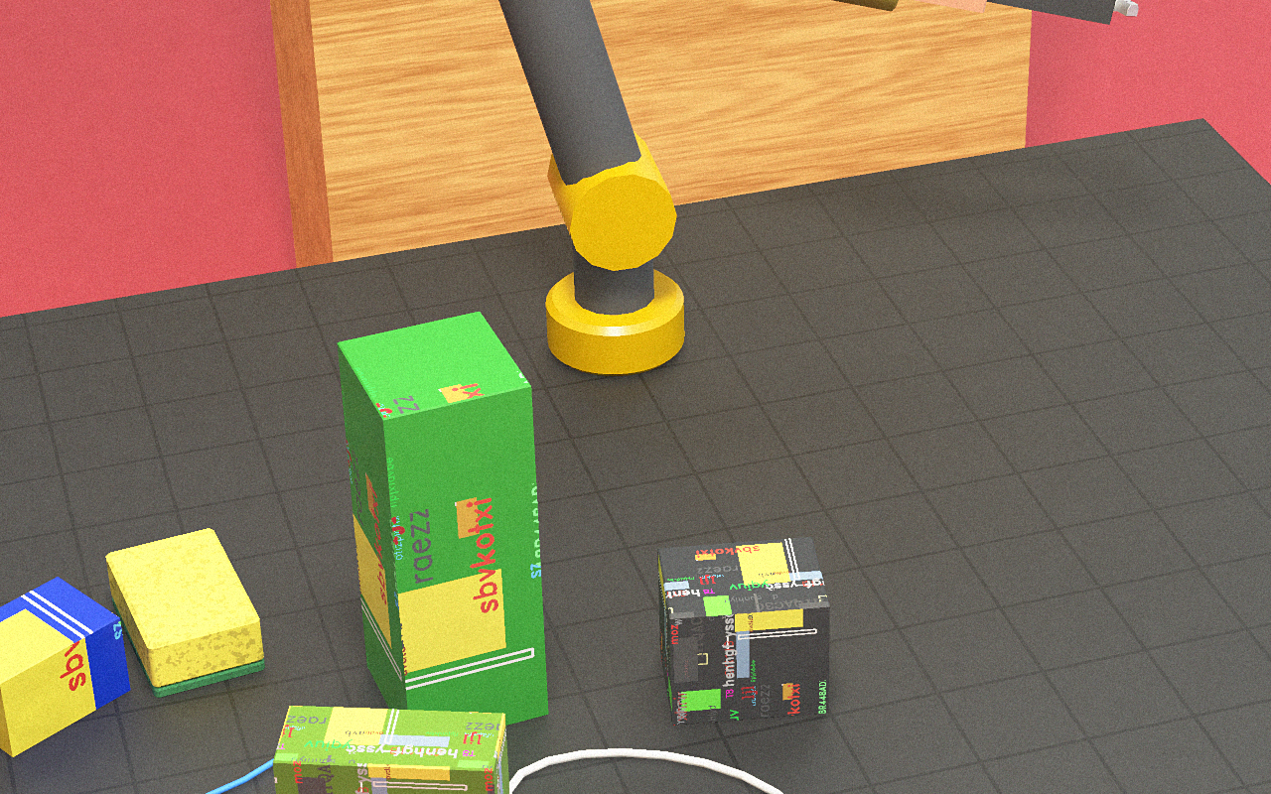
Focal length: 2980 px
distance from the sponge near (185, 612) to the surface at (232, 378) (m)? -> 0.29
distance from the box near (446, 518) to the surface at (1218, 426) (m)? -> 0.52
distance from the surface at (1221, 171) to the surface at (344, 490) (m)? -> 0.66
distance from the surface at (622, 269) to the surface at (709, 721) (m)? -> 0.35
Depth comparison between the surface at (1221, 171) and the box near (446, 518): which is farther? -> surface at (1221, 171)
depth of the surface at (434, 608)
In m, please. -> 1.46
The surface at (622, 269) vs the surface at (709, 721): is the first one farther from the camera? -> yes
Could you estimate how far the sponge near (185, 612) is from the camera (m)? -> 1.55
